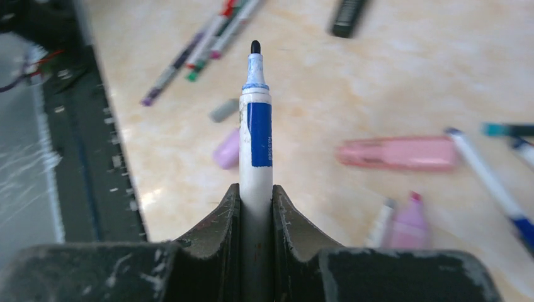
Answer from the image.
### What's the grasp width for the pink highlighter at (423,153)?
24 mm

### how far is it the pink highlighter at (423,153) to the pink cap at (227,152)
168 mm

